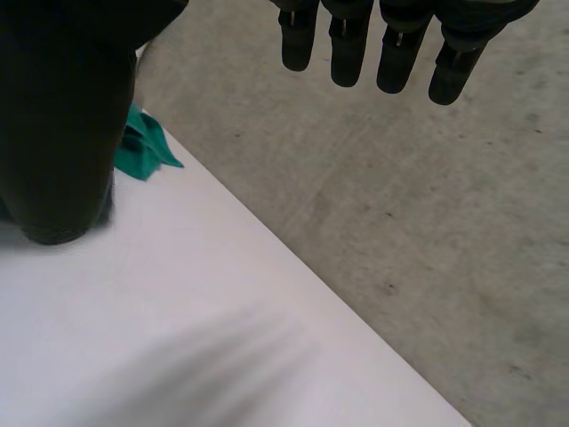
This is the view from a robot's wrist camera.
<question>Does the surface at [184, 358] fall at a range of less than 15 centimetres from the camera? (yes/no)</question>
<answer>No.</answer>
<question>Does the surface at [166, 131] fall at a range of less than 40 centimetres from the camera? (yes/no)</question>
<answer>No.</answer>
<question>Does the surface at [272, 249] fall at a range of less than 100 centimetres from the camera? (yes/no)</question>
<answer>Yes.</answer>
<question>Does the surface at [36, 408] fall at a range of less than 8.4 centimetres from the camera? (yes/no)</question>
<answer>No.</answer>
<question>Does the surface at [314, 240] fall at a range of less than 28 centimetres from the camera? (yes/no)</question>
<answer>No.</answer>
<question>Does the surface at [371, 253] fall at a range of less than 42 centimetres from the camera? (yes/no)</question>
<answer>No.</answer>
